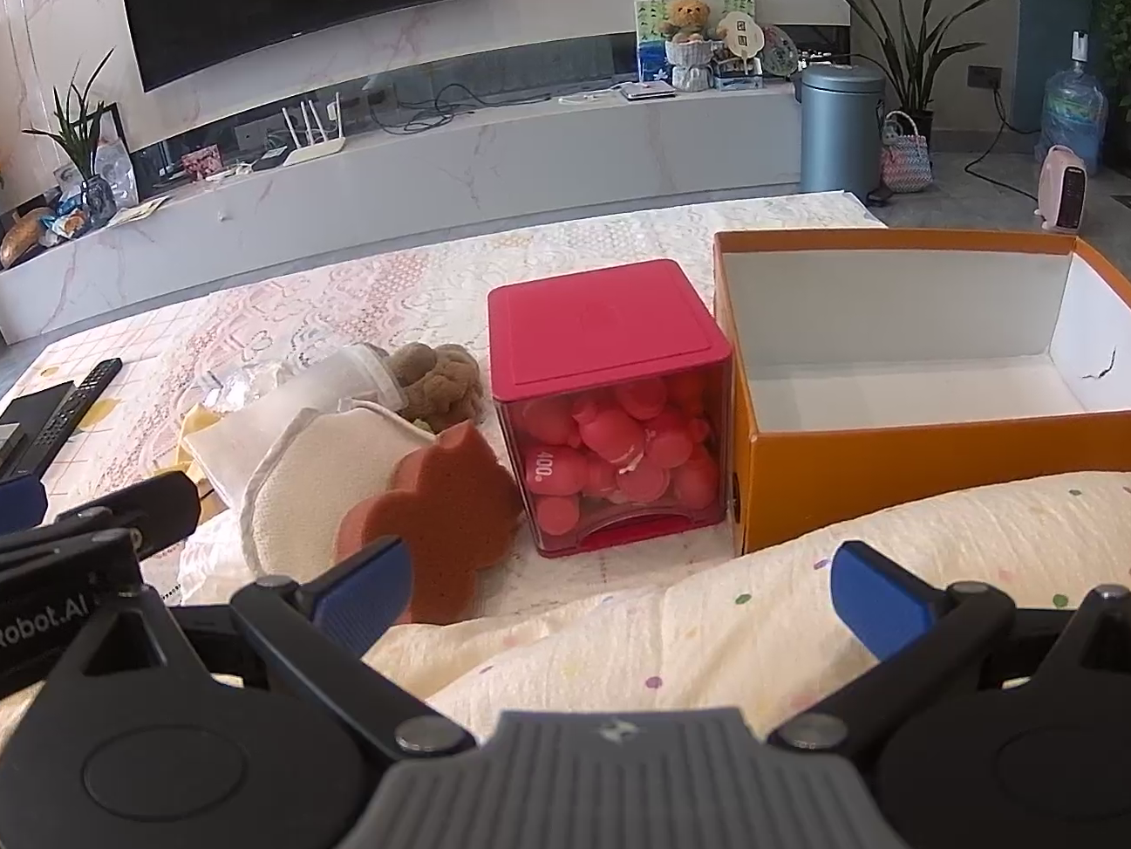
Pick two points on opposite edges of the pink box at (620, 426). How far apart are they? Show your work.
Physical size ≈ 15.9 cm
Edge pixels: (594, 270), (640, 539)
Apparent size = √((640 − 594)² + (539 − 270)²) = 273 px
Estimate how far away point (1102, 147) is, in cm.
195.4
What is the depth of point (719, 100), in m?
1.755
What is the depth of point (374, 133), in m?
1.783
